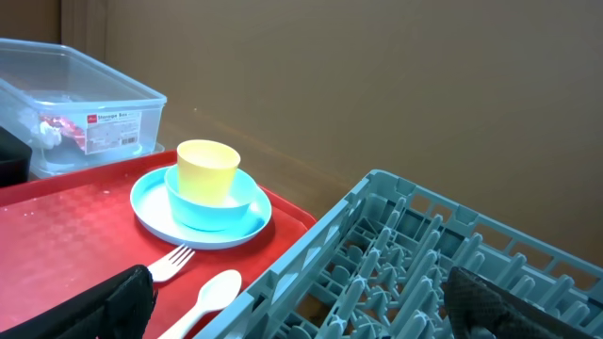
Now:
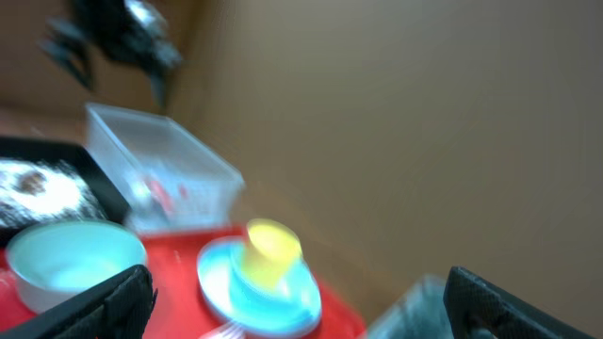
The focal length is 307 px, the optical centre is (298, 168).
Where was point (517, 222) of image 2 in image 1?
[452, 98]
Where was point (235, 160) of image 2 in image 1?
[161, 85]
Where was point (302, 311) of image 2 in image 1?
[254, 218]
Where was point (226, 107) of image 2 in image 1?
[135, 24]
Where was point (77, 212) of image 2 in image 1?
out of view
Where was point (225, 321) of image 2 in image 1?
[171, 242]
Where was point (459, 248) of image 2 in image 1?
[400, 133]
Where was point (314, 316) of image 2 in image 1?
[265, 219]
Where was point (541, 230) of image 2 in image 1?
[472, 101]
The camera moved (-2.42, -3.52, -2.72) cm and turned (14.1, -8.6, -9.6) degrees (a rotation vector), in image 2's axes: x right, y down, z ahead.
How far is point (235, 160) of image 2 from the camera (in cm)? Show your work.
Match in image 1: (161, 85)
Lens distortion: small
Without the rotation = (161, 85) rotated by (-14.1, 8.6, 9.6) degrees = (225, 148)
Parallax in y = 148 - 160 = -12 px
Pixels from centre = 148 - 168 = -20 px
Depth = (focal length * move down - pixels from centre * move ahead) / parallax = (307 * (-3.52) - (-20) * (-2.72)) / (-12) = (-1080.64 - 54.4) / (-12) = -1135.04 / (-12) = 94.6 cm
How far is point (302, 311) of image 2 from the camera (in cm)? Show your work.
Match in image 1: (254, 218)
Lens distortion: small
Without the rotation = (254, 218) rotated by (-14.1, 8.6, 9.6) degrees = (284, 294)
Parallax in x = 284 - 302 = -18 px
Pixels from centre = 284 - 298 = -14 px
Depth = (focal length * move right - pixels from centre * move ahead) / parallax = (307 * (-2.42) - (-14) * (-2.72)) / (-18) = (-742.94 - 38.08) / (-18) = -781.02 / (-18) = 43.4 cm
